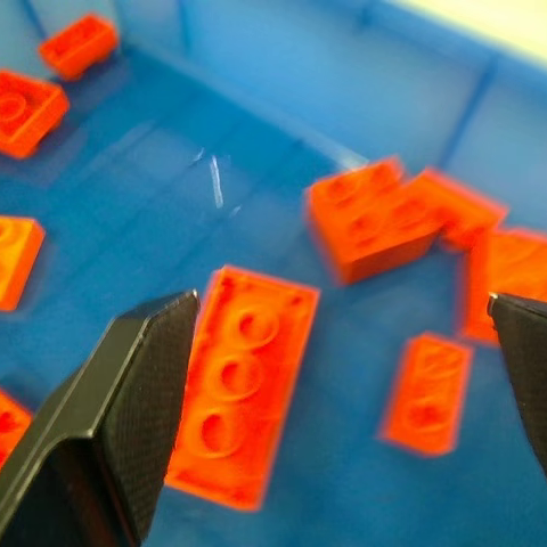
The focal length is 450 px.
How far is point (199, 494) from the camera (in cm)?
12.2
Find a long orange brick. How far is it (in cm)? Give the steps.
Pixel: (239, 382)
Edge pixels: (205, 498), (268, 277)
Apparent span = √((268 − 205)² + (498 − 277)²) = 230 px
Actual span ≈ 7.1 cm
Distance = focal length × actual span / apparent span = 450 × 7.1 / 230 = 13.9 cm
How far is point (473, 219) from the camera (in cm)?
15.8
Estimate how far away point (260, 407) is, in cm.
13.3
